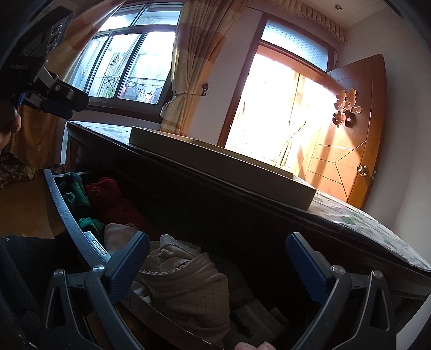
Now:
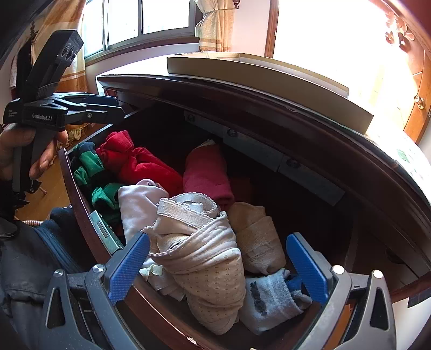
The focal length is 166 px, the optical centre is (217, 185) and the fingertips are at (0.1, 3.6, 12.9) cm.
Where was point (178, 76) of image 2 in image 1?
[137, 148]
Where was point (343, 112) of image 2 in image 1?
[286, 192]
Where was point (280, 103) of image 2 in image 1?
[227, 187]
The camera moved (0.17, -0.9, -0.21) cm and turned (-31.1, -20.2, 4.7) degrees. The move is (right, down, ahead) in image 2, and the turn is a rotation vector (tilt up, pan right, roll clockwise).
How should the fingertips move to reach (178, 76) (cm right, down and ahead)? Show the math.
Same point in image 1: (137, 148)
Lens distortion: too large to triangulate
Depth ≈ 20.3 cm
Right of the camera ≈ -5.8 cm
Down from the camera ≈ -16.2 cm
From the fingertips = (right, down, depth) - fingertips = (-5.8, -16.2, 20.3) - (0.1, 3.6, 12.9) = (-5.9, -19.8, 7.4) cm
If I closed now, would that point be between the fingertips? no
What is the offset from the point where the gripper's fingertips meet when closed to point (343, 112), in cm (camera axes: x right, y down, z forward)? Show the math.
Same point in image 1: (286, 192)
Lens distortion: too large to triangulate
Depth ≈ 12.1 cm
Right of the camera ≈ 13.0 cm
Down from the camera ≈ -7.6 cm
From the fingertips = (right, down, depth) - fingertips = (13.0, -7.6, 12.1) - (0.1, 3.6, 12.9) = (12.9, -11.2, -0.8) cm
If I closed now, would that point be between the fingertips? no
